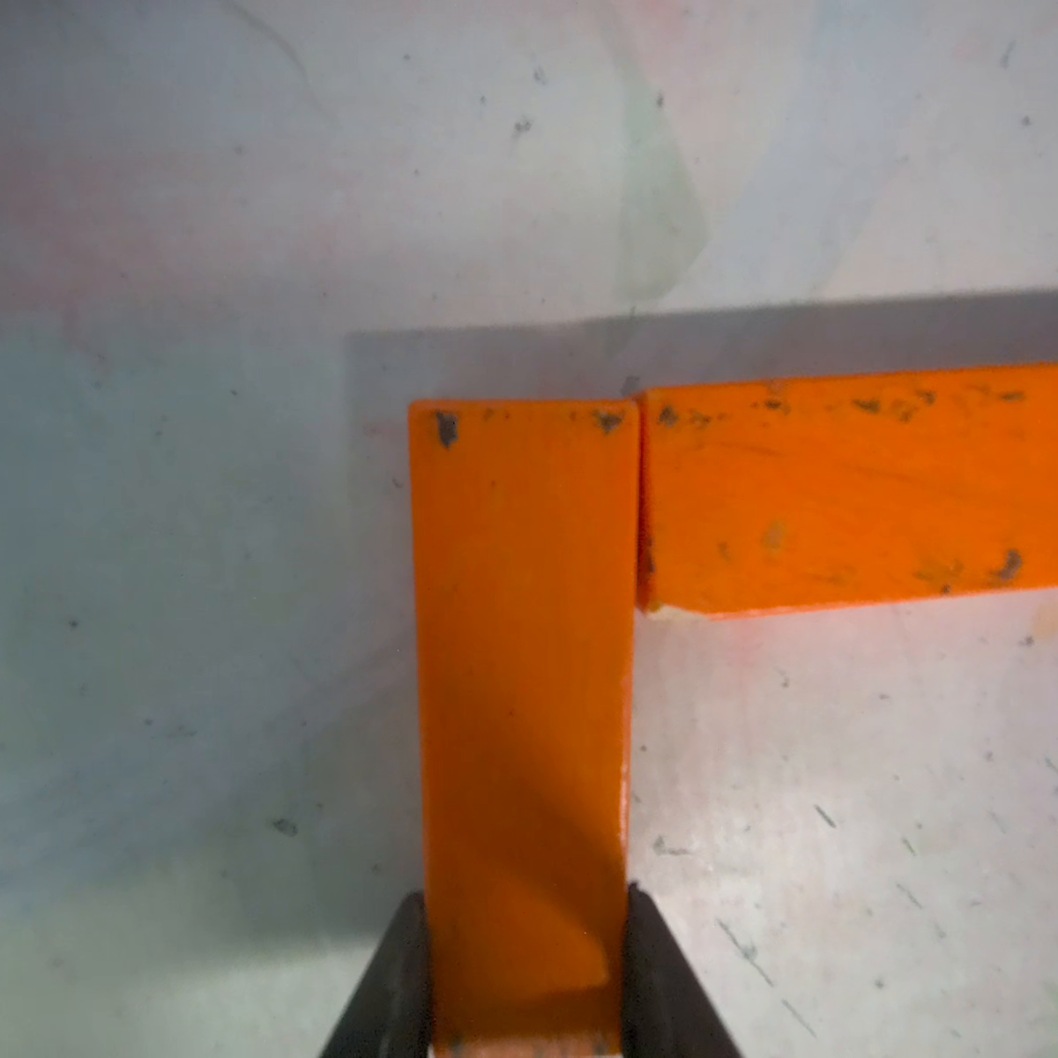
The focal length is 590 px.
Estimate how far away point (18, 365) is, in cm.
7.8
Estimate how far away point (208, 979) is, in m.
0.096
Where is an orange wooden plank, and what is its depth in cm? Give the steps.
Position in the image: (981, 479)
Opposite edges: (954, 370), (969, 591)
Span in pixels = √((969 - 954)² + (591 - 370)²) = 222 px
Real span ≈ 2.7 cm
Distance = focal length × real span / span in pixels = 590 × 2.7 / 222 = 7.2 cm
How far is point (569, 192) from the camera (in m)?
0.080
